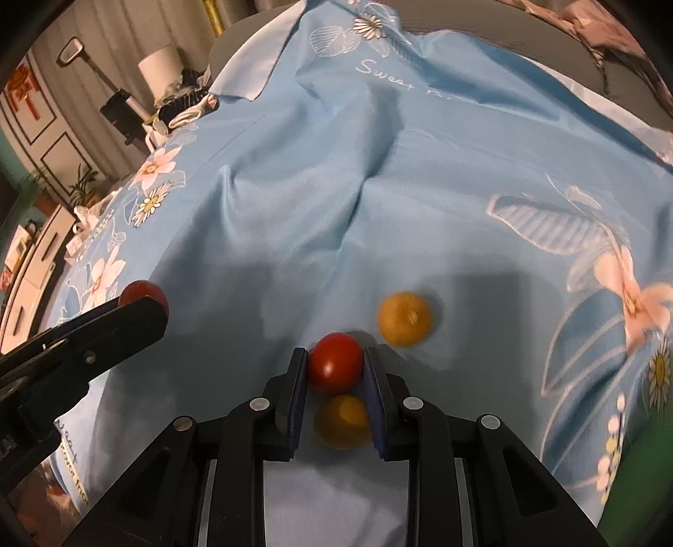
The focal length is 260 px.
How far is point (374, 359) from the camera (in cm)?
10.6
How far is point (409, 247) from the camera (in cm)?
14.4
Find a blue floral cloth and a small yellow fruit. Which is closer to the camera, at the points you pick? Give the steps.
Blue floral cloth: pixel (389, 160), depth ~ 18.1 cm
Small yellow fruit: pixel (405, 316), depth ~ 11.3 cm
Compare the depths: 11.3 < 18.1
Closer to the camera: small yellow fruit
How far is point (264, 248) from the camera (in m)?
0.168
